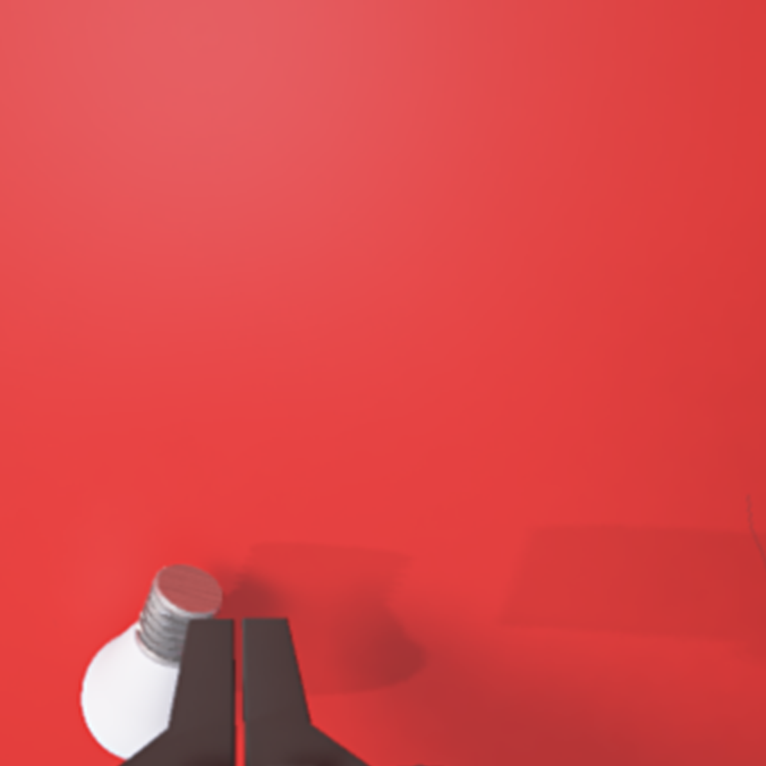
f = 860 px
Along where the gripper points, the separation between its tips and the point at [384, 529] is 2.5cm.
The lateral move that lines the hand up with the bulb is 1.5cm to the left.
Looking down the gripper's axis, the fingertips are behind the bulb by 0.8cm.
